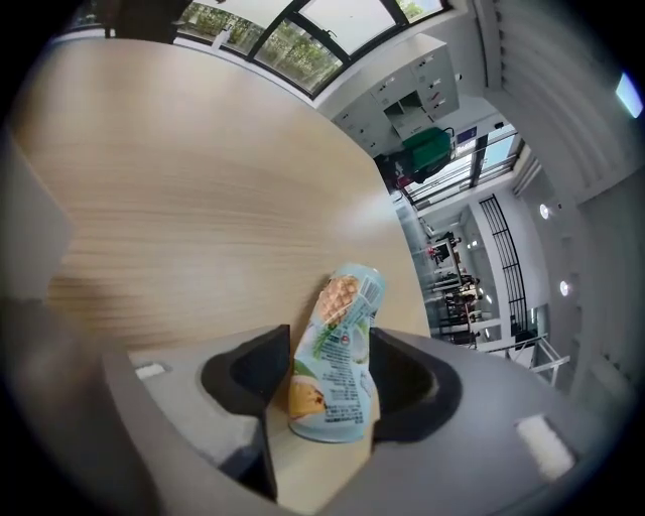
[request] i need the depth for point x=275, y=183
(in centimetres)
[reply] The camera is 15.3 cm from point x=275, y=183.
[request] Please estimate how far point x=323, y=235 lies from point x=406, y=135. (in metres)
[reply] The distance is about 1.898 m.
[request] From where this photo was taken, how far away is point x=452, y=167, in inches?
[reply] Looks like 116.0 in.
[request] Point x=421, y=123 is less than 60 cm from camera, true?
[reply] No
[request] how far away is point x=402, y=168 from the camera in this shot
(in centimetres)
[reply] 226.2 cm, roughly.
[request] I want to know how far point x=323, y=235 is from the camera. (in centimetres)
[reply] I'd say 18.2 cm.
